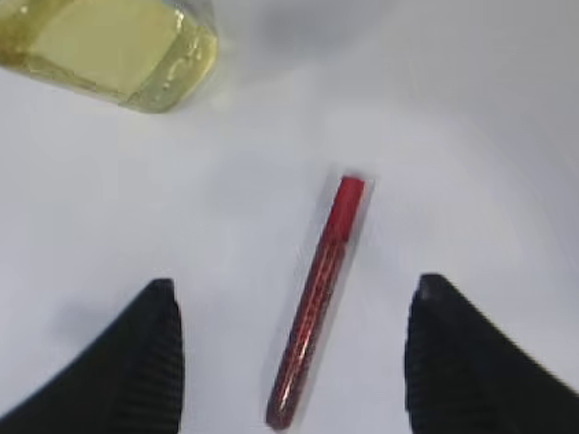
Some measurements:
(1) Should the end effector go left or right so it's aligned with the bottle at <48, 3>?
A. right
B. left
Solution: B.
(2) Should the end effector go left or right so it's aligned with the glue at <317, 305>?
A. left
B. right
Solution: B.
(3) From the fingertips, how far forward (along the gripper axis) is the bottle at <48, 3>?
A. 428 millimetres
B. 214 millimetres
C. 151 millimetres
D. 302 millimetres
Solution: C.
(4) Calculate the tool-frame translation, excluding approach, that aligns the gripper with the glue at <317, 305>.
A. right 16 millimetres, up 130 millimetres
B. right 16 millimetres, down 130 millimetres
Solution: B.
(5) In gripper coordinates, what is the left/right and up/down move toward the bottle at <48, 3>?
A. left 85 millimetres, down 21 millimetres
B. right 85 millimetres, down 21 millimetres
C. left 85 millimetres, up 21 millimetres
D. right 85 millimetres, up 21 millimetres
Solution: C.
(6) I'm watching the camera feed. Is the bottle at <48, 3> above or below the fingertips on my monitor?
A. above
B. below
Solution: A.
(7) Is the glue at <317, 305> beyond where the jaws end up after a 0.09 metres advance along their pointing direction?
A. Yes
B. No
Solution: A.
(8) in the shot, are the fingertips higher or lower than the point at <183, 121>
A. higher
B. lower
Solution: B.
